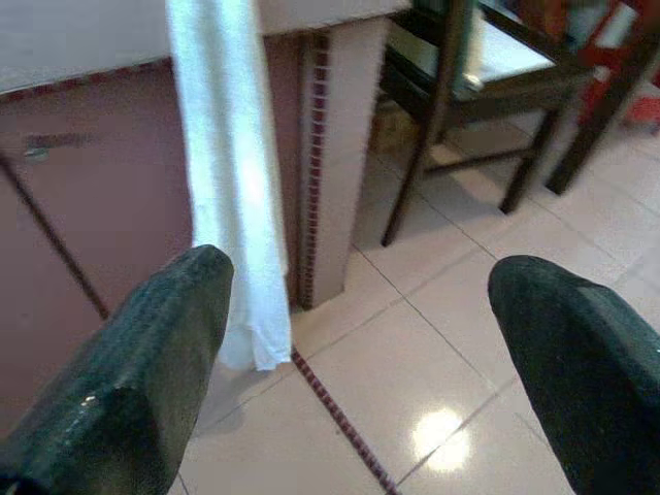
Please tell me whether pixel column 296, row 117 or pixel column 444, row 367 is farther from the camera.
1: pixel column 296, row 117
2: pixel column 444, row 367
2: pixel column 444, row 367
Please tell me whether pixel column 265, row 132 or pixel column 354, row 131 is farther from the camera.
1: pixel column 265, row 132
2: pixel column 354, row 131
2: pixel column 354, row 131
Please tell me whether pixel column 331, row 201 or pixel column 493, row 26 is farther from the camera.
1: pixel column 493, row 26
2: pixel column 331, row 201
1: pixel column 493, row 26
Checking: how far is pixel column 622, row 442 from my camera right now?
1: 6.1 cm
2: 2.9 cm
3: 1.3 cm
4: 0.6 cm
1: 6.1 cm
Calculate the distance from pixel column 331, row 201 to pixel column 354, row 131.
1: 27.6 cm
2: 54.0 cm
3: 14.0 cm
3: 14.0 cm
